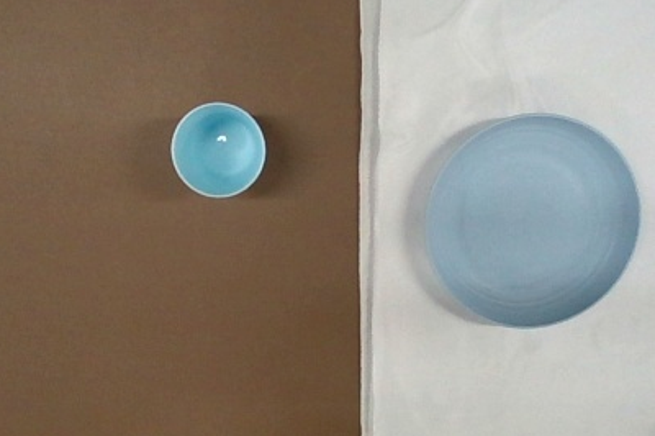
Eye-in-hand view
Q1. Which of the cup or the blue plate @ (531, 218) could be photographed in full against the smaller backdrop?
A1. The cup.

Q2. Which direction, left or right, would you tug the blue plate @ (531, 218) to get it nearer the middle of the image?
A2. Left.

Q3. If your backpack had only a little room left, which would be harder to squeeze in: the cup or the blue plate @ (531, 218)?
A3. The blue plate.

